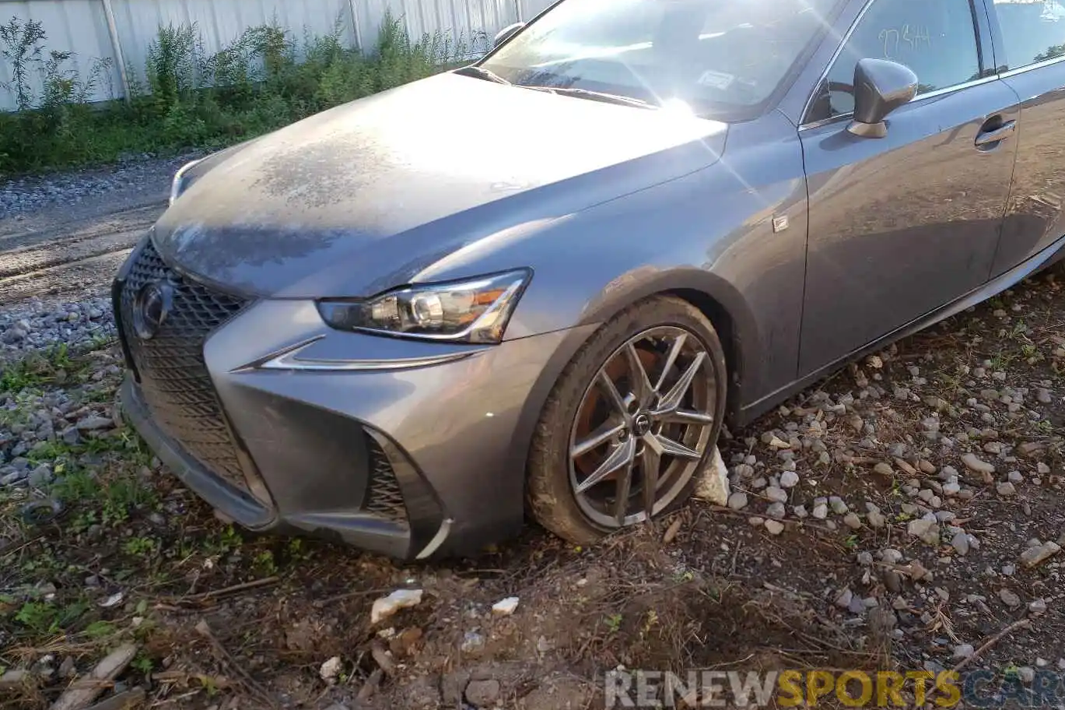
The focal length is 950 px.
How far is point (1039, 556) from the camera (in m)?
2.871
